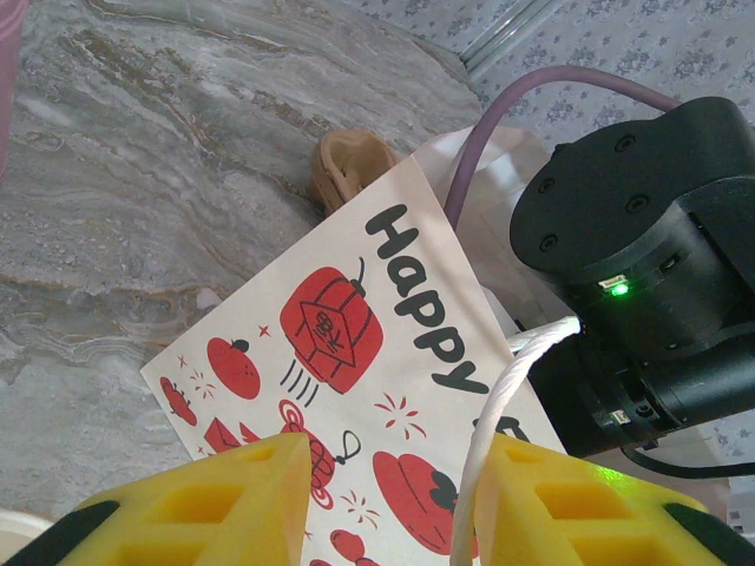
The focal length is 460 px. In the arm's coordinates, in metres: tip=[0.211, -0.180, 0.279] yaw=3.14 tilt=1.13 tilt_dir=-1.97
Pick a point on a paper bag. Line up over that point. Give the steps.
Paper bag: pixel (362, 342)
Spot straight below the gripper: (102, 522)
Offset right in the picture ≈ 0.041 m
Offset up in the picture ≈ 0.058 m
Picture right, in the arm's axes = (cos(yaw), sin(yaw)) = (cos(3.14), sin(3.14)) = (-1.000, 0.002)
Picture up, in the arm's axes = (-sin(yaw), cos(yaw)) = (-0.002, -1.000)
Move = offset right × picture right + offset up × picture up = 0.041 × (-1.000, 0.002) + 0.058 × (-0.002, -1.000) = (-0.041, -0.058) m
Goal = tip + move = (0.211, -0.180) + (-0.041, -0.058) = (0.170, -0.238) m
Distance to move = √((-0.041)² + (-0.058)²) = 0.071 m
Lined up before moving (within 0.02 m)? 0.071 ≥ 0.02, so no
